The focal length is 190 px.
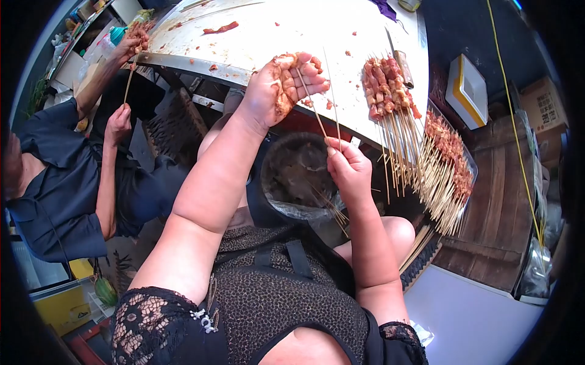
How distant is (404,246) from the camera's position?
0.35 metres

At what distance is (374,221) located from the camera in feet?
0.98

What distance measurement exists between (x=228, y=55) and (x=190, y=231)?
363 mm

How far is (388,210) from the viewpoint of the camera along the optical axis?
34.81 inches

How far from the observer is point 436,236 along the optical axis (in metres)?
0.59

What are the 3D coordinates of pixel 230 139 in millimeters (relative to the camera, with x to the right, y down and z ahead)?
(-84, -53, 253)

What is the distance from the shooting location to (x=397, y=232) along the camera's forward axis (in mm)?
364

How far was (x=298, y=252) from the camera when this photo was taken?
1.176ft

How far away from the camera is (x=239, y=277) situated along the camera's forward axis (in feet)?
0.72

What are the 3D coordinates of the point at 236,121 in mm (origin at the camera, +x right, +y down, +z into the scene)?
(-76, -79, 251)

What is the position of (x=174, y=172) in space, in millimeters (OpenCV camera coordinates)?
(-251, -9, 351)

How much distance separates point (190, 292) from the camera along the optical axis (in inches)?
6.06

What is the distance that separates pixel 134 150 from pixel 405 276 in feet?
4.75

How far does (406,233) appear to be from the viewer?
1.180 ft
